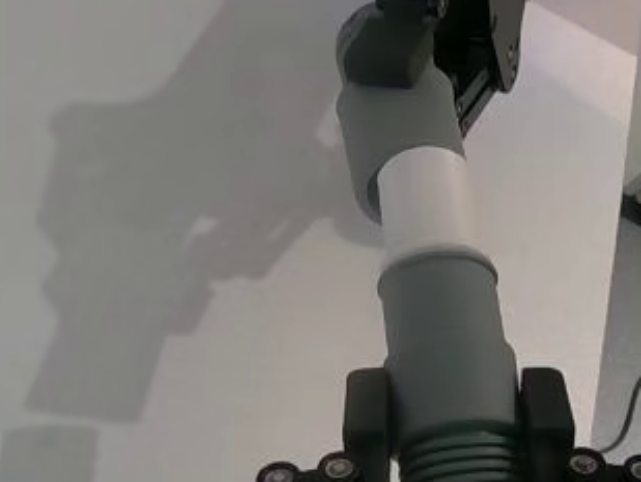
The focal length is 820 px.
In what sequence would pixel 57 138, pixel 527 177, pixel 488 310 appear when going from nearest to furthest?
pixel 488 310
pixel 57 138
pixel 527 177

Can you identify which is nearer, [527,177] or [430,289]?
[430,289]

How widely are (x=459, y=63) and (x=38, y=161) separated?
146mm

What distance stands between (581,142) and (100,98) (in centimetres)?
23.4

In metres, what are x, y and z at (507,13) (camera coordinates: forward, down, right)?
(0.268, -0.074, 0.062)

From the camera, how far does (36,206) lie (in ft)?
0.93

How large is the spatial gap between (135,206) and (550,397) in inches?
7.29

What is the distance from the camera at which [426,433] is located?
0.532ft

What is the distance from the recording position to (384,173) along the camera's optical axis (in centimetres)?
20.8

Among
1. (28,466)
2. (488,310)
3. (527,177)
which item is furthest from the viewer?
(527,177)

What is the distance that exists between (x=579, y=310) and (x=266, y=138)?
15.6 cm

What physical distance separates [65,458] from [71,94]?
135 millimetres

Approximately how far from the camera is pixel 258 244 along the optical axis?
0.32 metres

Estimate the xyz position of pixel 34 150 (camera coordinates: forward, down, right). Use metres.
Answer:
(0.295, -0.030, -0.096)

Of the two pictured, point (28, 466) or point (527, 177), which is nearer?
point (28, 466)

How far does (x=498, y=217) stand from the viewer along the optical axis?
1.199 feet

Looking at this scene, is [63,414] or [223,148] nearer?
[63,414]

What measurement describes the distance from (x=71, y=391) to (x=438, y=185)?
0.440 ft

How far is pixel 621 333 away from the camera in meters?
1.74

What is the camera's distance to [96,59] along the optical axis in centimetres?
32.8

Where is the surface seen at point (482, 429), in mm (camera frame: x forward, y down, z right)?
(160, 38, 33)

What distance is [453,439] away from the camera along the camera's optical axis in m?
0.16

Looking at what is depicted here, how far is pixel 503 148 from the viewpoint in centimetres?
38.9
